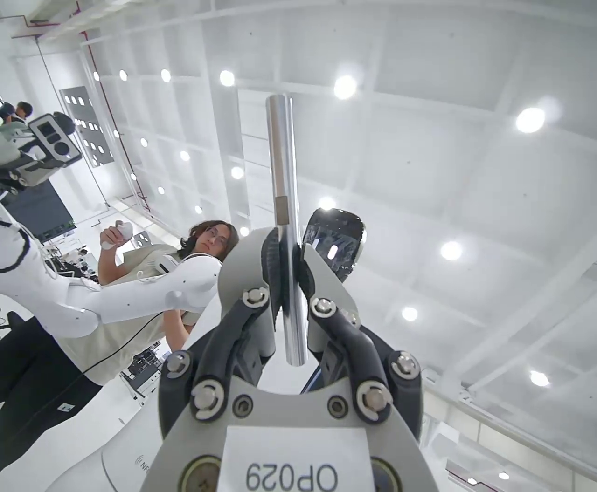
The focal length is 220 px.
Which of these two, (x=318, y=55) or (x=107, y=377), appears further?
(x=318, y=55)

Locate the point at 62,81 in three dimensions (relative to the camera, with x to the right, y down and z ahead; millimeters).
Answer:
(-5561, -4131, 4822)

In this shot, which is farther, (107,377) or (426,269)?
(426,269)

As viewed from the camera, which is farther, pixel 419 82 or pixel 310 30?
pixel 310 30

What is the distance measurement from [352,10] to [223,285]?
3.97m

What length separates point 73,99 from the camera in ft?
16.82

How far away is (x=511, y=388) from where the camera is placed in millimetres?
3106

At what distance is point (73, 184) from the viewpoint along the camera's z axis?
17.439 feet

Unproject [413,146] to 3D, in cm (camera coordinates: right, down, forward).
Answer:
(161.9, -137.0, 287.9)

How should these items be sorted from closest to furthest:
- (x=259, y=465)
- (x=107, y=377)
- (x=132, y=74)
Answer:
(x=259, y=465) < (x=107, y=377) < (x=132, y=74)

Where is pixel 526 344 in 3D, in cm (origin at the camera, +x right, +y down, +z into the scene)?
(320.8, 127.3, 276.2)

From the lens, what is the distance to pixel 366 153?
3.27 meters

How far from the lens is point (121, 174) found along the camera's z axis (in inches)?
260.23

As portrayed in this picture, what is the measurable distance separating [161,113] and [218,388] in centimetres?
686.2

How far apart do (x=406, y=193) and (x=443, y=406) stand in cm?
401.6

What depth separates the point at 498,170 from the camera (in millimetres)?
2405

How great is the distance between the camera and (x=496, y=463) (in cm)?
333.0

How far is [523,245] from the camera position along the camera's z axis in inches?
97.55

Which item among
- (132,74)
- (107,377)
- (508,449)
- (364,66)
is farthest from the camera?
(132,74)

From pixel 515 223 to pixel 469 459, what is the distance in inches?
163.75

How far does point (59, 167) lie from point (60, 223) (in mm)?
4680

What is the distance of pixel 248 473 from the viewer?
1.79 inches

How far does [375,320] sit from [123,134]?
323.42 inches
